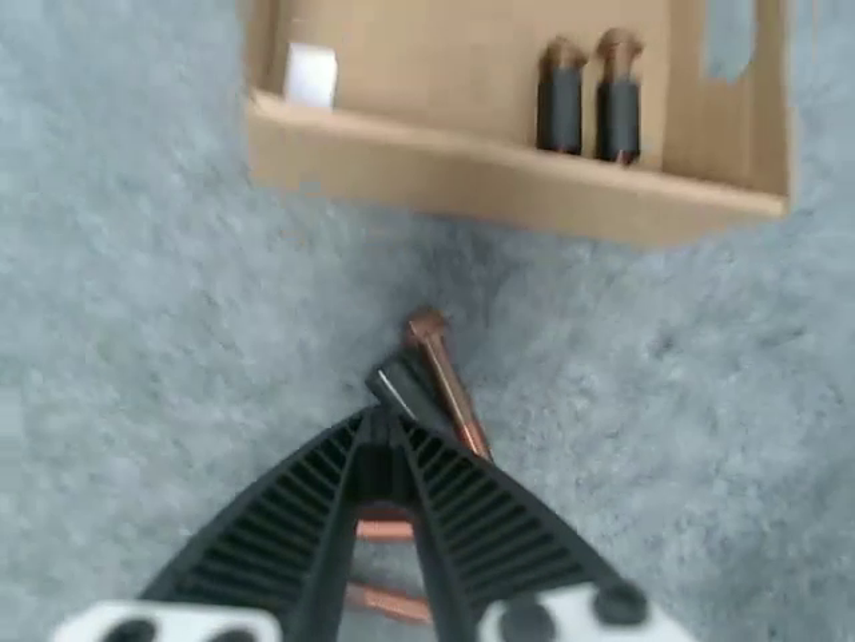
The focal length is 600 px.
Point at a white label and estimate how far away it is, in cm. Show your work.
Location: (310, 74)
Edge pixels: (287, 72), (336, 78)
Size in pixels = sqrt((336 - 287)^2 + (78 - 72)^2) = 49 px
Physical size: about 1.9 cm
Depth = focal length * physical size / size in pixels = 600 * 1.9 / 49 = 23.3 cm
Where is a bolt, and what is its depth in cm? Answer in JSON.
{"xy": [444, 381], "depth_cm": 23.4}
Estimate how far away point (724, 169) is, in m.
0.248
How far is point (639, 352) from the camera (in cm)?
27.0
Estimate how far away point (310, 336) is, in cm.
23.1
